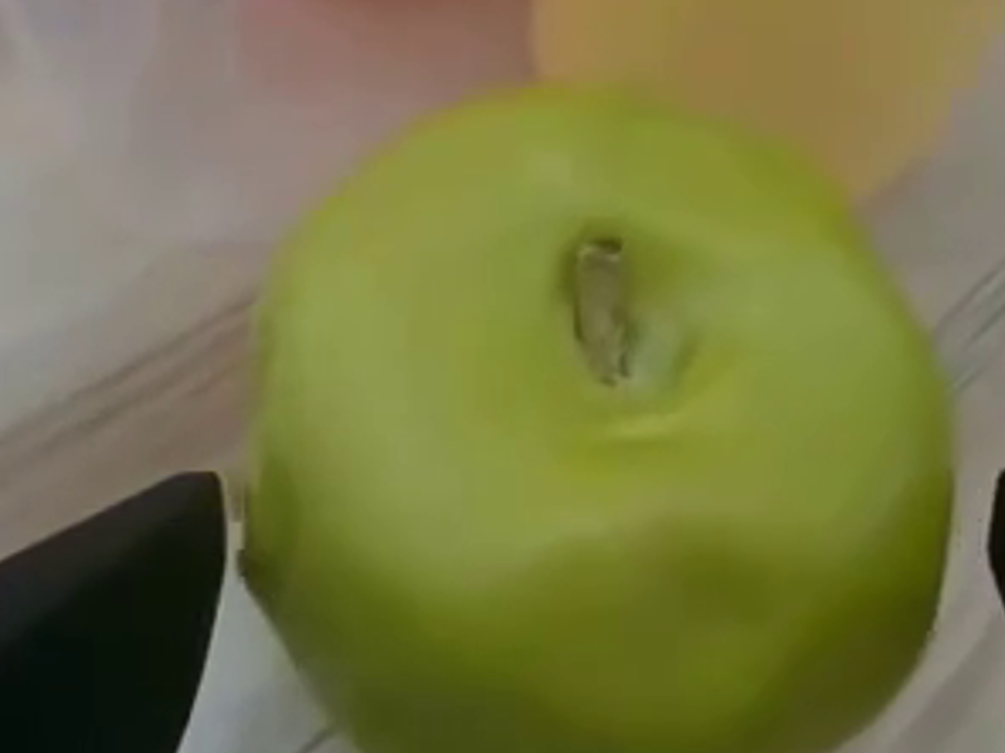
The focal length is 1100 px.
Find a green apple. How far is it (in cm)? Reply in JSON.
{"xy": [602, 493], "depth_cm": 8.3}
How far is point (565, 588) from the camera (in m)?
0.081
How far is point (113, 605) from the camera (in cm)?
8.2
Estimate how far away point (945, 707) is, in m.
0.142
